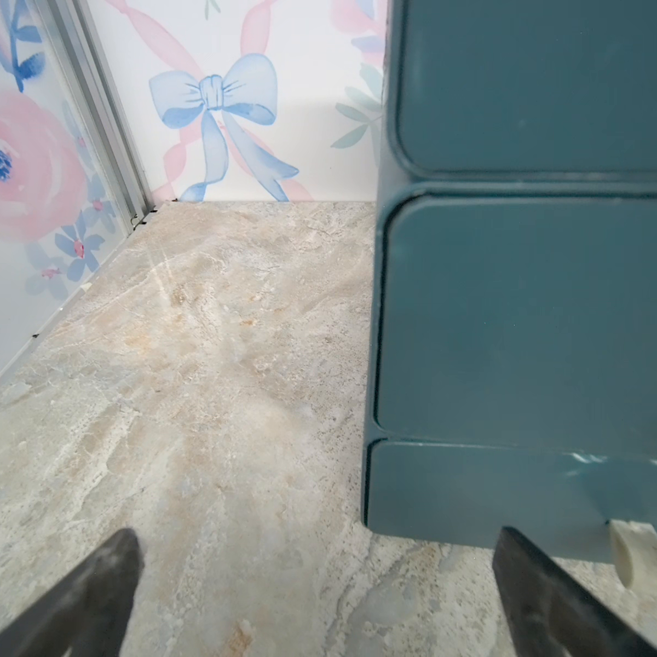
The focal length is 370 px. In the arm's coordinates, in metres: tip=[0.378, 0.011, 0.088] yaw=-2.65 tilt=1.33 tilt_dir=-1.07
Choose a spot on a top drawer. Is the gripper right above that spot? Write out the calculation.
Top drawer: pixel (529, 85)
Spot straight below the gripper: (331, 625)
Gap right in the image ≈ 0.044 m
Gap up in the image ≈ 0.037 m
Image right, in the arm's axes = (cos(yaw), sin(yaw)) = (cos(-2.65), sin(-2.65)) = (-0.882, -0.472)
Image up, in the arm's axes = (-sin(yaw), cos(yaw)) = (0.472, -0.882)
Move = gap right × image right + gap up × image up = 0.044 × (-0.882, -0.472) + 0.037 × (0.472, -0.882) = (-0.021, -0.053) m
Target = tip + move = (0.378, 0.011) + (-0.021, -0.053) = (0.357, -0.042) m
Distance to move = √((-0.021)² + (-0.053)²) = 0.057 m
Lined up (within 0.02 m)? 0.057 ≥ 0.02, so no
